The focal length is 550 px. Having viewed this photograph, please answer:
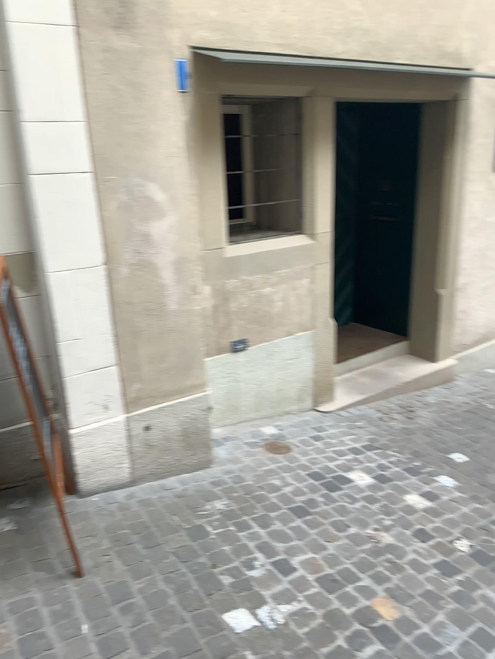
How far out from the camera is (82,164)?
229cm

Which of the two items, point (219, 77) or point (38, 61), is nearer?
point (38, 61)

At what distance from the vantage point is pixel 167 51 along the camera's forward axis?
242cm

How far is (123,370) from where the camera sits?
102 inches

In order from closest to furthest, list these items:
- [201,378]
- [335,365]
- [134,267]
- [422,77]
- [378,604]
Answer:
[378,604]
[134,267]
[201,378]
[422,77]
[335,365]

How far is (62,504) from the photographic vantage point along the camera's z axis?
2523 mm

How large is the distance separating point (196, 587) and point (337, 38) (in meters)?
3.09

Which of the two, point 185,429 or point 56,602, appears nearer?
point 56,602

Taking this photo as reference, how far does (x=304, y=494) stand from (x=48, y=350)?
1.47 metres

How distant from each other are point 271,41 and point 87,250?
1.66 metres

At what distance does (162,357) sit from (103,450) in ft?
1.71

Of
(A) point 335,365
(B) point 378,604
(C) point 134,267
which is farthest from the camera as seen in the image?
(A) point 335,365

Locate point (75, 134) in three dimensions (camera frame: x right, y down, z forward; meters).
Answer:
(-0.71, -0.78, 2.26)

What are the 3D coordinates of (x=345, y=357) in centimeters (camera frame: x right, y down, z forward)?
(84, 30, 464)

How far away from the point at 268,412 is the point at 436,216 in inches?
87.3

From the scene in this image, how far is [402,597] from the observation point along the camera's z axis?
2.16m

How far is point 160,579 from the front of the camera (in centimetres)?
212

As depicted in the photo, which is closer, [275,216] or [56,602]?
[56,602]

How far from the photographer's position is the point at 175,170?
253cm

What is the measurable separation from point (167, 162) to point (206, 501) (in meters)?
1.63

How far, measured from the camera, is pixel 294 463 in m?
3.14

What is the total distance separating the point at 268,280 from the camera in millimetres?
3451

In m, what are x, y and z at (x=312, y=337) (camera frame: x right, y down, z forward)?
(0.45, 0.10, 3.77)
